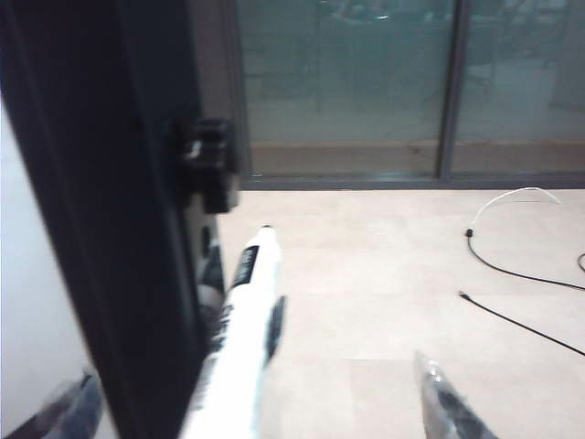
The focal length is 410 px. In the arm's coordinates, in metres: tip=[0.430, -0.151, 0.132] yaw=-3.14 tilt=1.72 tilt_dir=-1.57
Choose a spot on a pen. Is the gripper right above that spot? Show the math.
Pen: pixel (239, 338)
Spot straight below the gripper: (259, 392)
Error right in the image ≈ -0.007 m
Error up in the image ≈ 0.016 m
Image right, in the arm's axes = (cos(yaw), sin(yaw)) = (cos(-3.14), sin(-3.14)) = (-1.000, -0.002)
Image up, in the arm's axes = (-sin(yaw), cos(yaw)) = (0.002, -1.000)
Move = error right × image right + error up × image up = -0.007 × (-1.000, -0.002) + 0.016 × (0.002, -1.000) = (0.007, -0.016) m
Goal = tip + move = (0.430, -0.151) + (0.007, -0.016) = (0.437, -0.167) m
Length of the move = √(0.007² + (-0.016)²) = 0.017 m
Lined up (within 0.02 m)? 0.017 < 0.02, so yes
